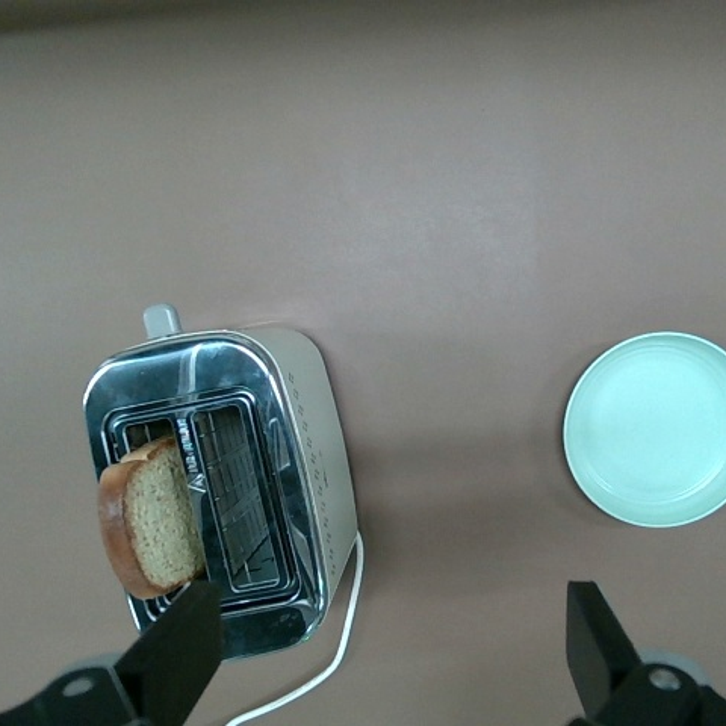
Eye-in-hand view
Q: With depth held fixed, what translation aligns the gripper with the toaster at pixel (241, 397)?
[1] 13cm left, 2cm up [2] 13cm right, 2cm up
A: 1
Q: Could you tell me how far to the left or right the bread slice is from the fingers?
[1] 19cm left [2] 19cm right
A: 1
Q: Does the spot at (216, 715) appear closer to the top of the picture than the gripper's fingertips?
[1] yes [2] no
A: 2
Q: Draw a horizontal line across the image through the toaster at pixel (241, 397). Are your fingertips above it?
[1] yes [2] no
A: 2
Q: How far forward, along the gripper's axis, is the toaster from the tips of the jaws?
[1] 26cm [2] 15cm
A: 1
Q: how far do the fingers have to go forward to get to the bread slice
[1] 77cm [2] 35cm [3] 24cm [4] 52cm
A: 3
